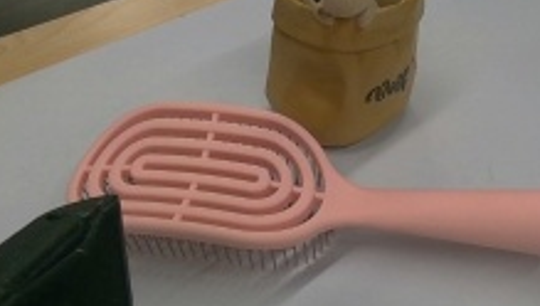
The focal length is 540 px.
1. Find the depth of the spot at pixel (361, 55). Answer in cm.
25.4 cm
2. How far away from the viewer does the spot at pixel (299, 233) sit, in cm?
21.6 cm
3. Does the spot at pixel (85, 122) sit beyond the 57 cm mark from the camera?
No
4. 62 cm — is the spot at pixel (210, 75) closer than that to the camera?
Yes
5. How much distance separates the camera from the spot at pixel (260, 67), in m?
0.351 m
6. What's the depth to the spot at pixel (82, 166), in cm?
25.1 cm
